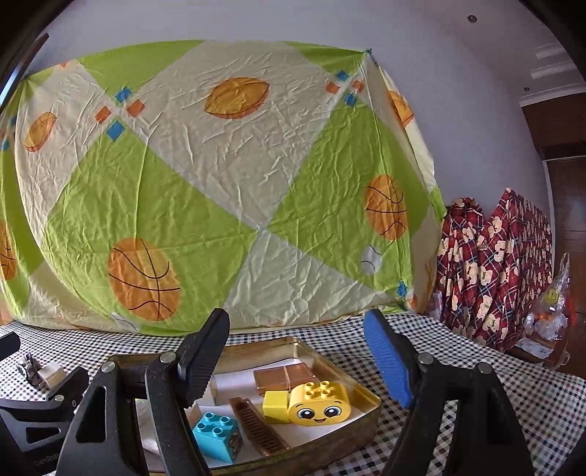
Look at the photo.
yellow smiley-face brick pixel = (318, 405)
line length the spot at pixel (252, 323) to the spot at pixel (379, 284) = 31cm.
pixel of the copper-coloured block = (284, 377)
